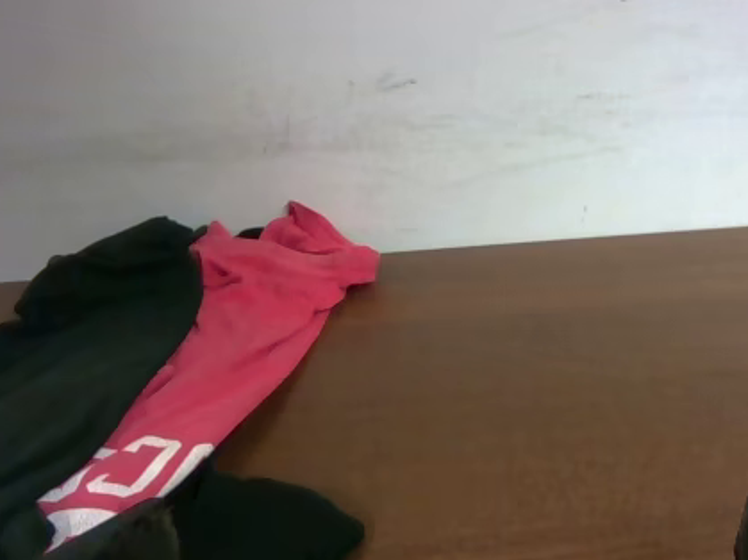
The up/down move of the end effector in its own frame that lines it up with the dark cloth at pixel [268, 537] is 14.8 cm down.
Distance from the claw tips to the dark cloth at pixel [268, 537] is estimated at 22.3 cm.
